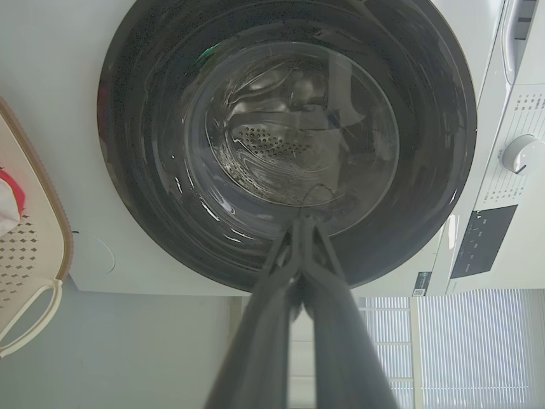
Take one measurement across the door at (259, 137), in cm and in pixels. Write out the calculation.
Real size ~ 49.1 cm
Endpoints: (99, 137), (474, 137)
Apparent size = 474 - 99 = 375 px
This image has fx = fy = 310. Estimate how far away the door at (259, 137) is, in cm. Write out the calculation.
Distance = focal length * real size / apparent size = 310 * 49.1 / 375 = 40.6 cm
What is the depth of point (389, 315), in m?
2.097
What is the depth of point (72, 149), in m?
0.457
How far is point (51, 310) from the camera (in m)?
0.408
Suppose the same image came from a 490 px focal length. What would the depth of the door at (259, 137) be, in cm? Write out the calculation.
Distance = focal length * real size / apparent size = 490 * 49.1 / 375 = 64.2 cm
